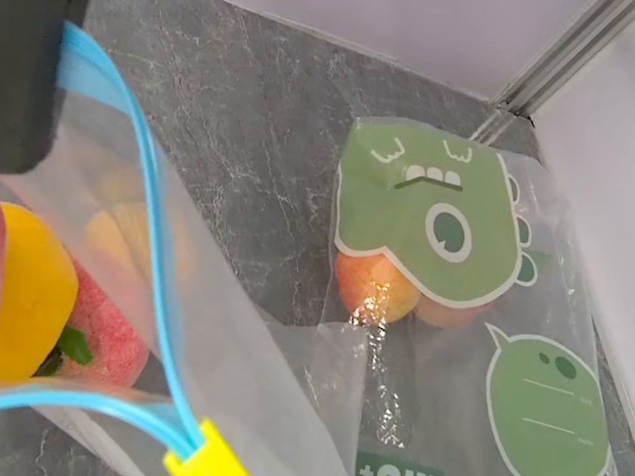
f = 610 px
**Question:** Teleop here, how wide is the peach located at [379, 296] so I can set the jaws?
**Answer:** 5.6 cm

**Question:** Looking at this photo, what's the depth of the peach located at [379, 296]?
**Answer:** 43.9 cm

